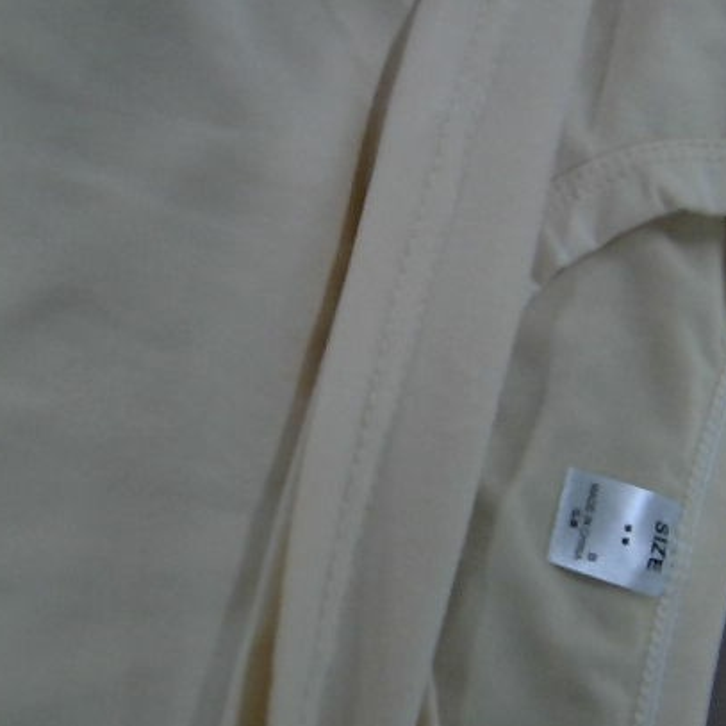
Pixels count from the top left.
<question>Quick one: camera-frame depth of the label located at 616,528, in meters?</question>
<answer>The label located at 616,528 sits about 0.170 m away.</answer>
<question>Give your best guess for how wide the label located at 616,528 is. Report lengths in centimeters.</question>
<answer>2.5 cm</answer>
